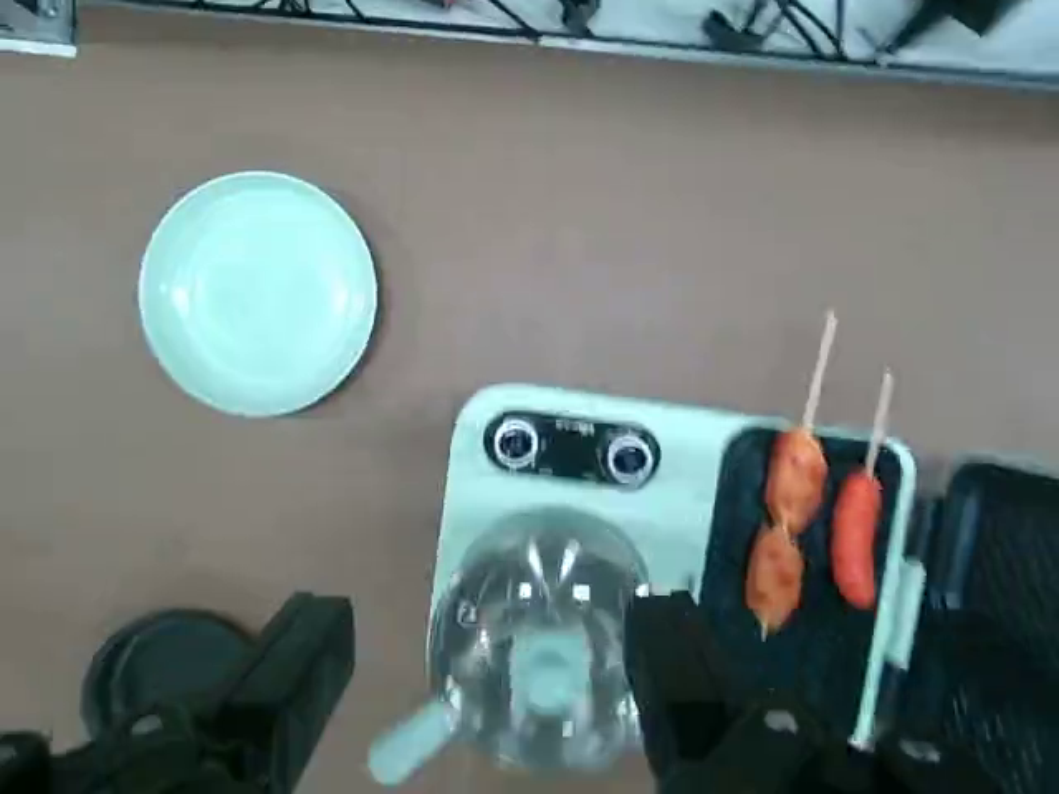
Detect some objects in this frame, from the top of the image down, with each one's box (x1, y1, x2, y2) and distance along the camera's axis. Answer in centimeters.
mint green plate: [139, 172, 377, 417]; 53.7 cm
orange meat skewer: [766, 311, 837, 536]; 45.1 cm
orange meat skewer: [831, 371, 894, 610]; 45.6 cm
mint green breakfast machine: [369, 384, 923, 784]; 48.2 cm

